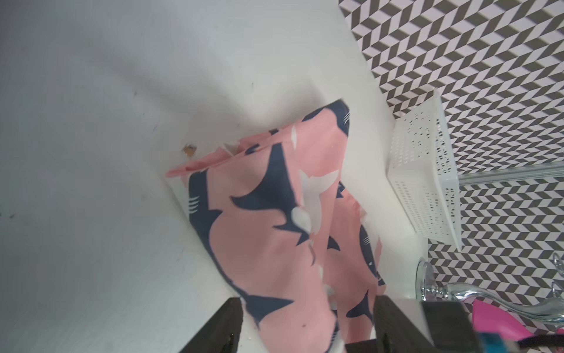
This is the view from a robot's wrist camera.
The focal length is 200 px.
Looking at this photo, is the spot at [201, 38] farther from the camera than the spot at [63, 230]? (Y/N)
Y

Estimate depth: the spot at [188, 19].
6.5 in

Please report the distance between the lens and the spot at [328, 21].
13.6 in

